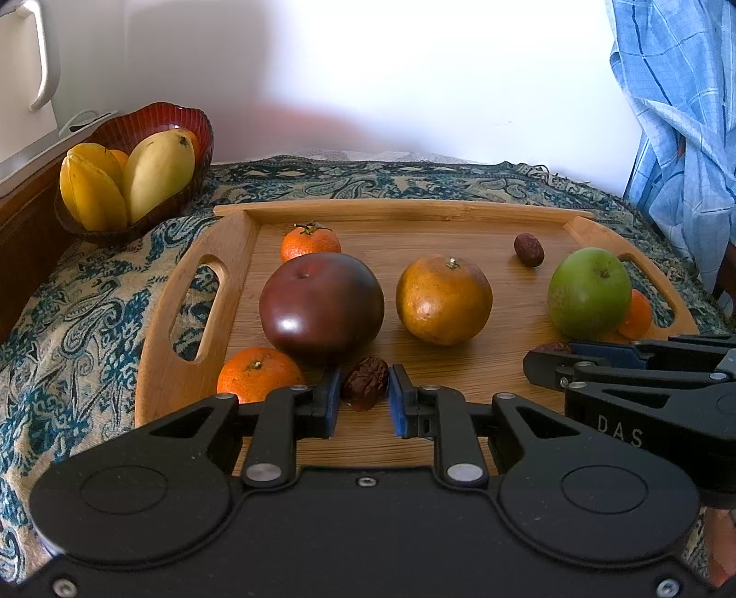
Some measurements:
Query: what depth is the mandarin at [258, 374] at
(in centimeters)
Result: That's 13.7 centimeters.
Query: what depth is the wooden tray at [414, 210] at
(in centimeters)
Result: That's 29.5 centimeters.
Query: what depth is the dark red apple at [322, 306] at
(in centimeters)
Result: That's 16.0 centimeters.
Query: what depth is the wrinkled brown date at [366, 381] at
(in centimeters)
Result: That's 15.3 centimeters.
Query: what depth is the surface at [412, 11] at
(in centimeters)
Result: That's 39.1 centimeters.
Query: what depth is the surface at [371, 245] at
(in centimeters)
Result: That's 26.9 centimeters.
